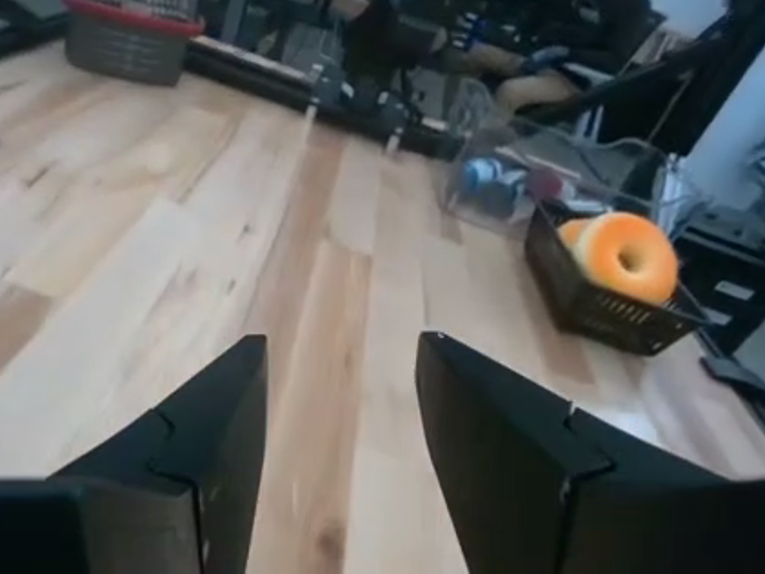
How big is the gap between the gripper tips and the small black basket at pixel column 633, row 326? In centimetres, please. -> That's about 43.5 centimetres.
How far off are the gripper fingertips from the orange donut at pixel column 625, row 255? In centimetres, please. -> Estimated at 42.7 centimetres.
